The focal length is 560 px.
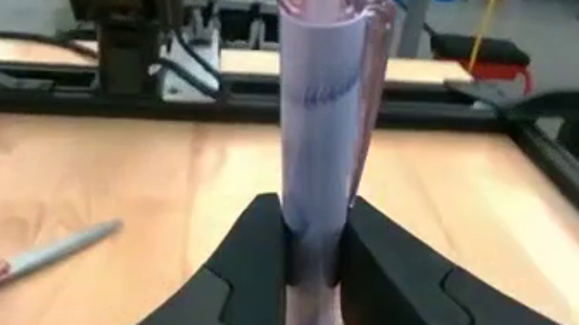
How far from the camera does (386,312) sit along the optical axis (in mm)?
73

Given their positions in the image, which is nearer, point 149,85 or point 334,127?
point 334,127

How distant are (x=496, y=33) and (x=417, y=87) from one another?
336.1cm

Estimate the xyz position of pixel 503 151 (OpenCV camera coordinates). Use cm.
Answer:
(19.3, -1.1, 51.7)

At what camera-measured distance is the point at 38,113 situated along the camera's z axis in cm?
47.5

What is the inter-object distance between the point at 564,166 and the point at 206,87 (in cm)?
31.0

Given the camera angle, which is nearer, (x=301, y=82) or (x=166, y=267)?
(x=301, y=82)

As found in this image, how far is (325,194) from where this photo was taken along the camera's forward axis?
0.084m

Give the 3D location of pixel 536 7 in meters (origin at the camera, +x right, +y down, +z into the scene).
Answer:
(1.872, -1.183, 4.267)

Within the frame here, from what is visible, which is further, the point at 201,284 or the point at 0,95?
the point at 0,95

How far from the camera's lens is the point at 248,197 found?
0.413 m

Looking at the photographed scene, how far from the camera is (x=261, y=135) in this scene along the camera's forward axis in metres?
0.491

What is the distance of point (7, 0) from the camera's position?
123.27 inches

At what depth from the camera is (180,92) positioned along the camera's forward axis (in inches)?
19.59

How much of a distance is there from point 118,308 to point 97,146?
0.177m

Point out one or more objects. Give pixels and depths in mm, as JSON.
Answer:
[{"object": "pale purple pen", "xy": [322, 104], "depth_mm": 73}]

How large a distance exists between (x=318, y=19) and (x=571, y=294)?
361mm

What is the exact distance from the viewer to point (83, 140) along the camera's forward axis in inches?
17.76
